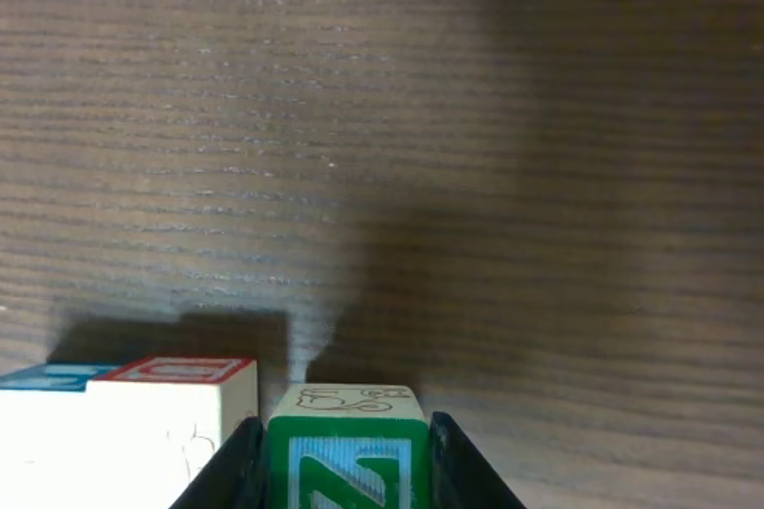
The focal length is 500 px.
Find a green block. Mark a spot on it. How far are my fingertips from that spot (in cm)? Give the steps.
Where the fingertips would meet: pixel (337, 460), depth ≈ 9.5 cm
Green block: pixel (348, 430), depth ≈ 8.3 cm
Ahead = object depth - fingertip depth = 8.3 - 9.5 = -1.2 cm
Right of the fingertips ≈ 0.2 cm
Down from the fingertips ≈ -0.9 cm
Total distance = √(ahead² + right² + down²) = √((-1.2)² + 0.2² + (-0.9)²) = 1.5 cm
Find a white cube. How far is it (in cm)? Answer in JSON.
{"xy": [169, 404], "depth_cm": 10.2}
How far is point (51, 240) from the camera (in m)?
0.14
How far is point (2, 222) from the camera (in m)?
0.14
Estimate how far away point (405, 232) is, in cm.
12.7
